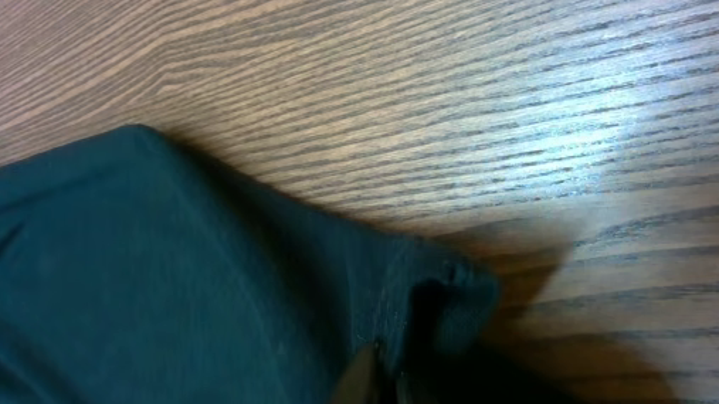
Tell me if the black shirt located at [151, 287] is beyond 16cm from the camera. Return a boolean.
True

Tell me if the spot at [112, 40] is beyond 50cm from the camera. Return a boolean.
False

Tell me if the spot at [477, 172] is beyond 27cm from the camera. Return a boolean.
False

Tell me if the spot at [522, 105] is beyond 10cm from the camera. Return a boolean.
True

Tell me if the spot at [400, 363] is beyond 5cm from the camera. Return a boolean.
True

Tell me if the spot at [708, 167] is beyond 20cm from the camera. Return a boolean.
False

